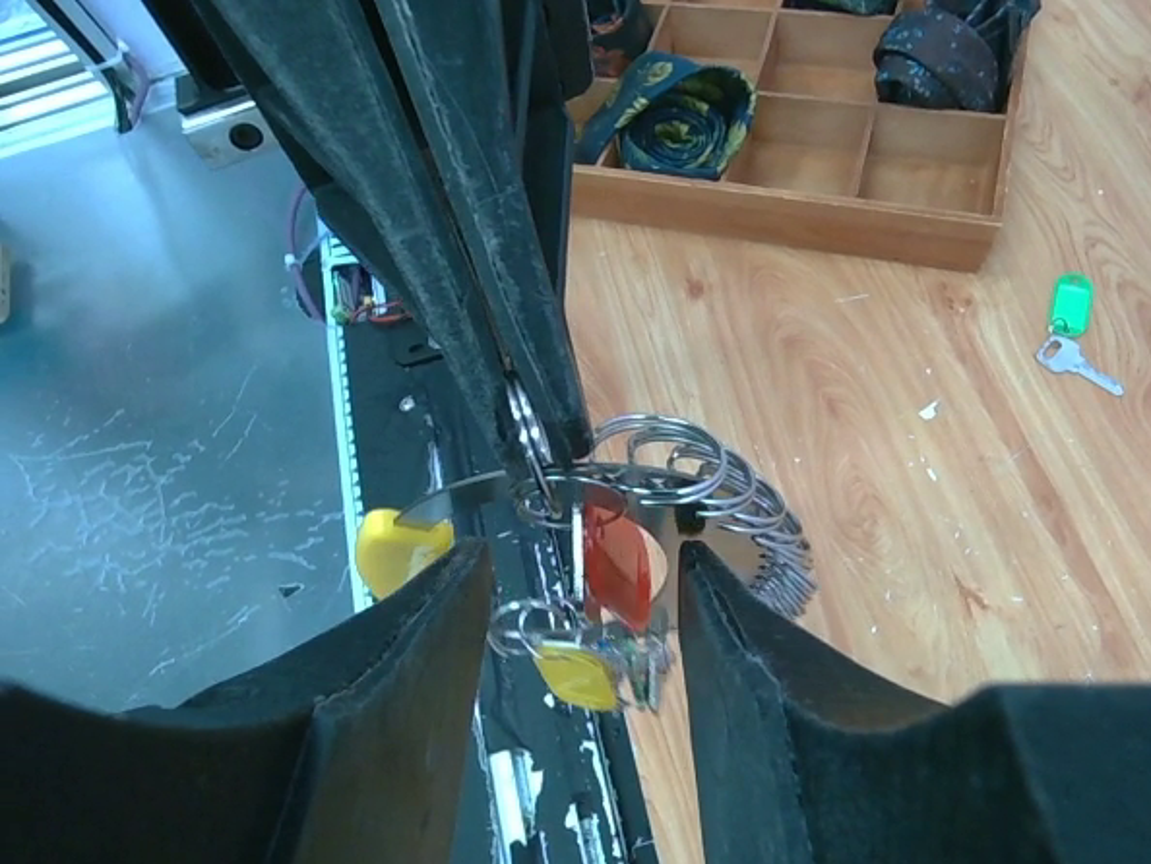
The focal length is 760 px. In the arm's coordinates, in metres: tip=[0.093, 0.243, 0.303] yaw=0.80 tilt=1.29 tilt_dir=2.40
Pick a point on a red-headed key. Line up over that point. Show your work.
Red-headed key: pixel (617, 553)
Spot straight below the gripper: (581, 559)
Offset right in the picture ~ 0.010 m
Offset up in the picture ~ -0.007 m
Picture right, in the arm's axes = (cos(yaw), sin(yaw)) = (cos(0.80), sin(0.80)) = (0.697, 0.717)
Picture up, in the arm's axes = (-sin(yaw), cos(yaw)) = (-0.717, 0.697)
Move = offset right * picture right + offset up * picture up = 0.010 * (0.697, 0.717) + (-0.007) * (-0.717, 0.697) = (0.012, 0.002) m
Goal = tip + move = (0.093, 0.243) + (0.012, 0.002) = (0.105, 0.245) m
Distance to move = sqrt(0.012**2 + 0.002**2) = 0.012 m
Lined up before moving (within 0.02 m)? 0.012 < 0.02, so yes
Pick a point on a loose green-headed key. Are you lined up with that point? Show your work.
Loose green-headed key: pixel (1068, 310)
Spot straight below the gripper: (581, 559)
Offset right in the picture ~ 0.259 m
Offset up in the picture ~ 0.235 m
Picture right, in the arm's axes = (cos(yaw), sin(yaw)) = (cos(0.80), sin(0.80)) = (0.697, 0.717)
Picture up, in the arm's axes = (-sin(yaw), cos(yaw)) = (-0.717, 0.697)
Move = offset right * picture right + offset up * picture up = 0.259 * (0.697, 0.717) + 0.235 * (-0.717, 0.697) = (0.012, 0.349) m
Goal = tip + move = (0.093, 0.243) + (0.012, 0.349) = (0.105, 0.592) m
Distance to move = sqrt(0.012**2 + 0.349**2) = 0.349 m
Lined up (within 0.02 m)? 0.349 >= 0.02, so no
